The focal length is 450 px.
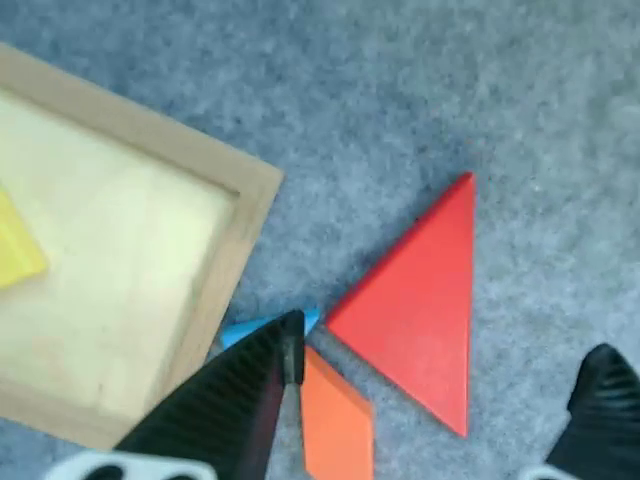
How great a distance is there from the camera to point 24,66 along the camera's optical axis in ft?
0.413

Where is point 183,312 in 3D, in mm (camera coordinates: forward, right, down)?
(152, -50, 24)

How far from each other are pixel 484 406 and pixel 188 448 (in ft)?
0.398

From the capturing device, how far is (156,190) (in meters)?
0.142

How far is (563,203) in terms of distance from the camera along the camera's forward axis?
144 millimetres

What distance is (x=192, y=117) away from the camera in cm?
13.8

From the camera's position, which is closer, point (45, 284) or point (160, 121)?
point (160, 121)

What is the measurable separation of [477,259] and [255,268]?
7.4 centimetres

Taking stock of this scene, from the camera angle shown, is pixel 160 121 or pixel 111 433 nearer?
pixel 160 121

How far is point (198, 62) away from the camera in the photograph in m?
0.133

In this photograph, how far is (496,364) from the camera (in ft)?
0.529

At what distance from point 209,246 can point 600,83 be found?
0.130 m

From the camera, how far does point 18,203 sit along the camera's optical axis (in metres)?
0.143

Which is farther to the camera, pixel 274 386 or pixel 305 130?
pixel 305 130

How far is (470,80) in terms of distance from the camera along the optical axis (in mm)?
134

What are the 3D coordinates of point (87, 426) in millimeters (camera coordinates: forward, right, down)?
(162, -87, 67)

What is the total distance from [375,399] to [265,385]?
0.262 ft

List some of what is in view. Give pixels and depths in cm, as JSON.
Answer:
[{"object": "red triangle", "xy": [420, 311], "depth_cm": 14.6}]
